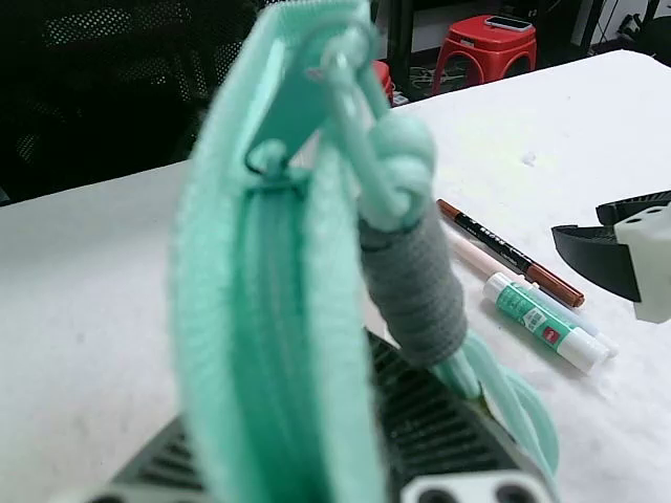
distance from camera to the surface at column 167, row 240 (inches): 16
line length the surface at column 614, row 23 to the surface at column 90, row 277 (inches): 95
measured depth of the surface at column 473, row 47 (inches): 70
camera distance the surface at column 90, row 277 minus the surface at column 571, row 396 (inches): 4
